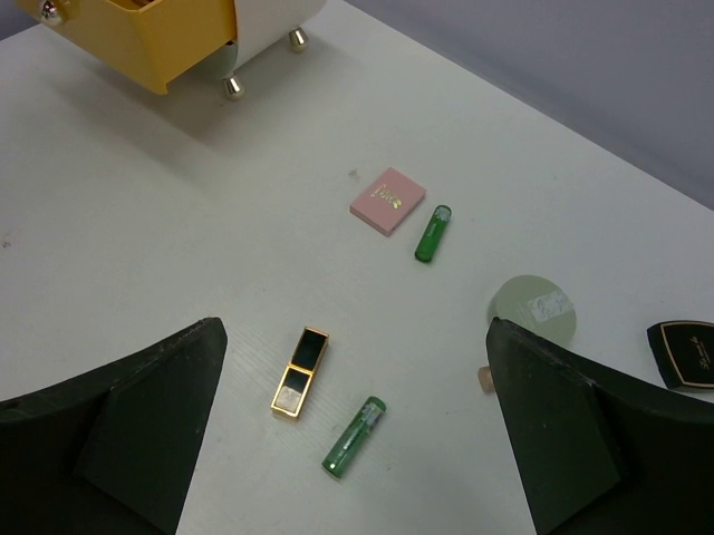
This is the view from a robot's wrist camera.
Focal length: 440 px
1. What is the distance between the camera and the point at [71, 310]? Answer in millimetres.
393
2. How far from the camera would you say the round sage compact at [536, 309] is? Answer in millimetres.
402
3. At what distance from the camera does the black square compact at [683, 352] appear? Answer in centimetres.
40.4
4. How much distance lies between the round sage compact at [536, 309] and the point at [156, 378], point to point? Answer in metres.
0.369
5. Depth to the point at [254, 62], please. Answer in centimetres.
57.8
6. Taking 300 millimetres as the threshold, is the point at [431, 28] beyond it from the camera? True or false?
true
